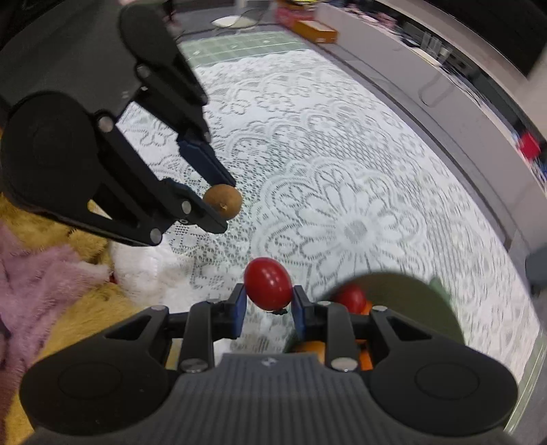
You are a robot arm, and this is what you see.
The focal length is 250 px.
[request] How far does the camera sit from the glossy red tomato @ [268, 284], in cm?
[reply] Roughly 13.9 centimeters.
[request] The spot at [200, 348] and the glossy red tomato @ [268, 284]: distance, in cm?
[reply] About 7.7 centimeters apart.
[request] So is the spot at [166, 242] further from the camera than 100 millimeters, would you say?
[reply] Yes
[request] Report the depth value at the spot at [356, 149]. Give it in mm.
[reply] Roughly 390 millimeters from the viewpoint.
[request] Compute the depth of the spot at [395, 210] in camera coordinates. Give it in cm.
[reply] Looks like 34.3 centimeters.
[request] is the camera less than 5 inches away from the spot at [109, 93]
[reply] Yes
